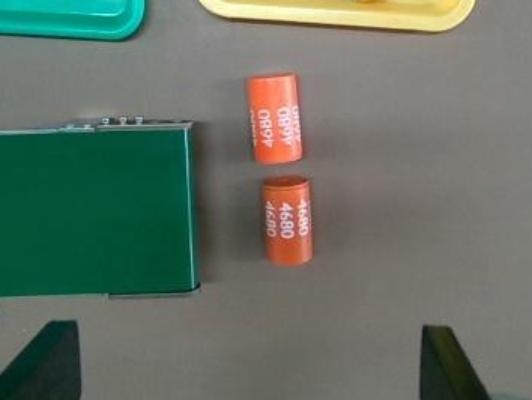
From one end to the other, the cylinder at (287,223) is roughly 8.5 cm.
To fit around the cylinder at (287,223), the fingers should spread 4.7 cm.
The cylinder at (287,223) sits 55.4 cm from the camera.
